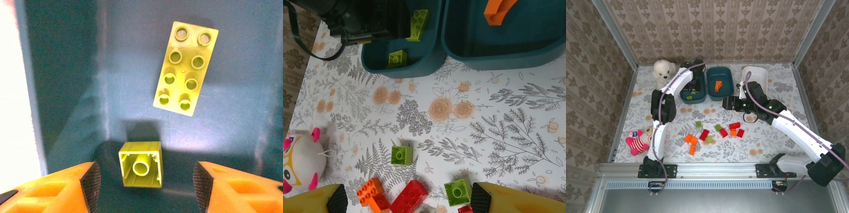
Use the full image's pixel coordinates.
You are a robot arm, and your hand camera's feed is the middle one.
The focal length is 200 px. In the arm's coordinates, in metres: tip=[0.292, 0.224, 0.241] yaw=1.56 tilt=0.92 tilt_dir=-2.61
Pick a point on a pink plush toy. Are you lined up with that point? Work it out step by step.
Pink plush toy: pixel (294, 167)
Going straight down, the gripper lands at: (502, 182)
Error right in the image ≈ -0.387 m
Error up in the image ≈ 0.035 m
Image right, in the arm's axes = (cos(yaw), sin(yaw)) = (cos(1.56), sin(1.56)) = (0.011, 1.000)
Image up, in the arm's axes = (-sin(yaw), cos(yaw)) = (-1.000, 0.011)
Move = error right · image right + error up · image up = -0.387 · (0.011, 1.000) + 0.035 · (-1.000, 0.011) = (-0.039, -0.387) m
Target = tip + move = (0.292, 0.224) + (-0.039, -0.387) = (0.253, -0.163) m
Length of the move = √((-0.039)² + (-0.387)²) = 0.389 m
Lined up (within 0.02 m)? 0.389 ≥ 0.02, so no
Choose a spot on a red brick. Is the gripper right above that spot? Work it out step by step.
Red brick: pixel (409, 199)
Going straight down, the gripper lands at: (502, 182)
Error right in the image ≈ -0.138 m
Error up in the image ≈ -0.024 m
Image right, in the arm's axes = (cos(yaw), sin(yaw)) = (cos(1.56), sin(1.56)) = (0.011, 1.000)
Image up, in the arm's axes = (-sin(yaw), cos(yaw)) = (-1.000, 0.011)
Move = error right · image right + error up · image up = -0.138 · (0.011, 1.000) + (-0.024) · (-1.000, 0.011) = (0.022, -0.138) m
Target = tip + move = (0.292, 0.224) + (0.022, -0.138) = (0.314, 0.086) m
Length of the move = √(0.022² + (-0.138)²) = 0.140 m
Lined up (within 0.02 m)? 0.140 ≥ 0.02, so no
